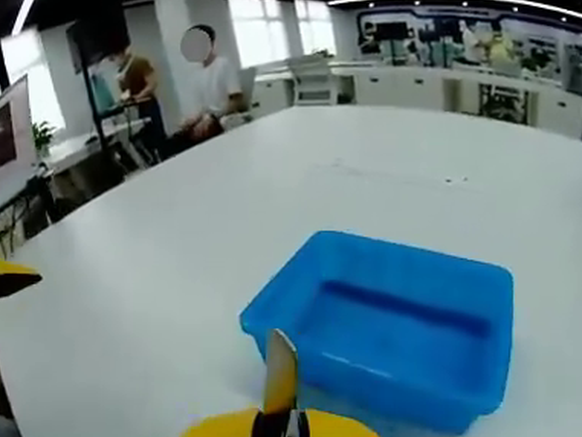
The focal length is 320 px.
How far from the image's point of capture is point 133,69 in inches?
80.80

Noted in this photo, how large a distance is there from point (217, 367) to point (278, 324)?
2.43 inches

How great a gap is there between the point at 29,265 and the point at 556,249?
31.72 inches

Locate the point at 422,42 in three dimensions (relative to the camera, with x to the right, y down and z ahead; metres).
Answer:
(2.117, -2.891, 4.358)

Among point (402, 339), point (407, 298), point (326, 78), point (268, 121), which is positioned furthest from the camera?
point (326, 78)

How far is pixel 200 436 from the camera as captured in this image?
2.86 inches

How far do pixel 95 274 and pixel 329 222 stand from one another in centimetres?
32.3

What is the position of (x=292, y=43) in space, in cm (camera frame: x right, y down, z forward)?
(5.7, -334.0, 551.3)

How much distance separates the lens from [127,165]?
7.271 feet

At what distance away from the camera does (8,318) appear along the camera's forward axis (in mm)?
314

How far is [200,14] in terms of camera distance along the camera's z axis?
3.205m

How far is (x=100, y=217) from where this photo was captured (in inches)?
21.86

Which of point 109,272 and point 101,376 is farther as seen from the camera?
point 109,272

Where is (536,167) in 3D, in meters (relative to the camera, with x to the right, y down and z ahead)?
(0.481, -0.114, 0.494)

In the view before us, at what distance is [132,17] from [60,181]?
2.812m

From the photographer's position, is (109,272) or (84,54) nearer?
(109,272)

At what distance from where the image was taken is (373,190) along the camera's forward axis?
46.9 centimetres

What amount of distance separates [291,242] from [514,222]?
0.961ft

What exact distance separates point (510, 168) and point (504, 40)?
4626 mm

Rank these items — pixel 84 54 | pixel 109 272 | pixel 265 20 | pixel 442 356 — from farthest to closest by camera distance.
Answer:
pixel 265 20 > pixel 84 54 > pixel 109 272 > pixel 442 356

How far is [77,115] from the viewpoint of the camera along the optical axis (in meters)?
3.404

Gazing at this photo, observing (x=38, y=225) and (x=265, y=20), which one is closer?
(x=38, y=225)

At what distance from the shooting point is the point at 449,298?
0.775 feet
